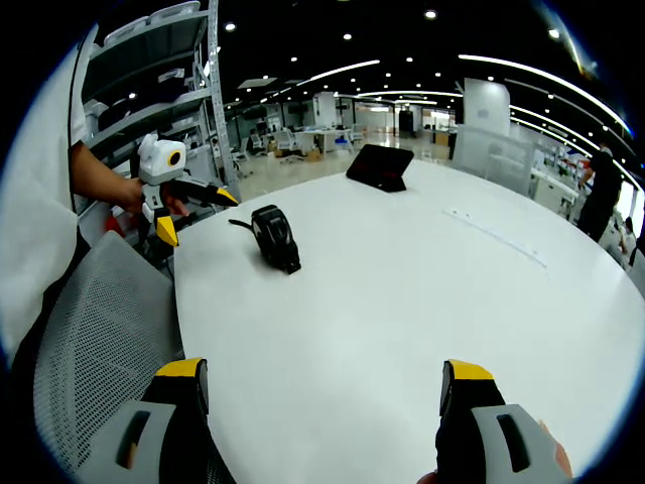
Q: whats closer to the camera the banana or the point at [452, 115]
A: No banana in view, so I can't say.
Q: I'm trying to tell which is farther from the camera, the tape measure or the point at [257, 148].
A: The point at [257, 148].
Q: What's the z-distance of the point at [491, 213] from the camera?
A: 43.3 cm.
